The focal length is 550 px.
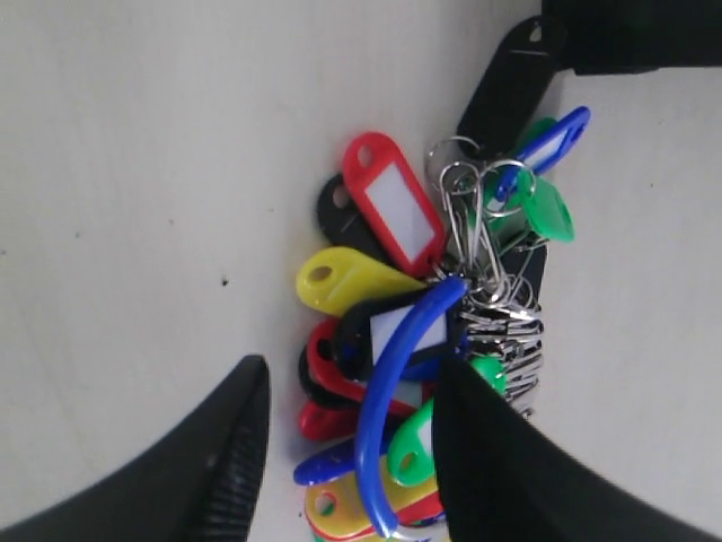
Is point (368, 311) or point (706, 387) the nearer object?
point (368, 311)

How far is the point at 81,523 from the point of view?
0.059m

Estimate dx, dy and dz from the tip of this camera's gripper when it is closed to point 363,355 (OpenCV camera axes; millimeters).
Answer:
(2, -2, 32)

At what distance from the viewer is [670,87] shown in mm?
233

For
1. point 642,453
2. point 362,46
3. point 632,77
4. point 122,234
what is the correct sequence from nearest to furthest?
point 122,234 → point 362,46 → point 632,77 → point 642,453

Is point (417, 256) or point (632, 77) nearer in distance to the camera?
point (417, 256)

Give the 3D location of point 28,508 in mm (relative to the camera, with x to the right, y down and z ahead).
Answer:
(-77, 61, 130)

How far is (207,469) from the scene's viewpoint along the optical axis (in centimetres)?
7.3

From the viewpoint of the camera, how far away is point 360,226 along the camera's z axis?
0.157m

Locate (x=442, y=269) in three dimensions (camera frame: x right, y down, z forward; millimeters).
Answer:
(26, 7, 170)

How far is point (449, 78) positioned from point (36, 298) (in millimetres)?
126

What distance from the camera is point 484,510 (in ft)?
0.278

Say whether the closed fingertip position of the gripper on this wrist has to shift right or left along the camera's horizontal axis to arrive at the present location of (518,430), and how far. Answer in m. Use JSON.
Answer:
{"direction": "right", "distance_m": 0.025}

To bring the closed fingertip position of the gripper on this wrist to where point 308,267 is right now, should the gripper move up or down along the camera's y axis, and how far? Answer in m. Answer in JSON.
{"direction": "up", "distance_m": 0.026}

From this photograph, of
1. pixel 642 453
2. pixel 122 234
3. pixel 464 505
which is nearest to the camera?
pixel 464 505

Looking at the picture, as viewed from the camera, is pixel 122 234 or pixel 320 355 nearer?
pixel 122 234

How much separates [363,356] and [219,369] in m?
0.039

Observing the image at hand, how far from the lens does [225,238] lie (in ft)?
0.466

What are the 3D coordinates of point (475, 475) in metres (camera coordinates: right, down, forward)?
(0.019, 0.037, 0.090)

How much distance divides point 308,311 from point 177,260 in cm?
4.1

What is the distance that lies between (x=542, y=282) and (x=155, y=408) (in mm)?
146

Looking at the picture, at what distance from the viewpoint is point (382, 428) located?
0.163 meters

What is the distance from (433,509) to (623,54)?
0.493ft

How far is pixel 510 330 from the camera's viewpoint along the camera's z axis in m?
0.185

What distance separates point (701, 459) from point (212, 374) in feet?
1.044

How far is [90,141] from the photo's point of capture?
0.396ft

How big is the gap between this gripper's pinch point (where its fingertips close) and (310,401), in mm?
48
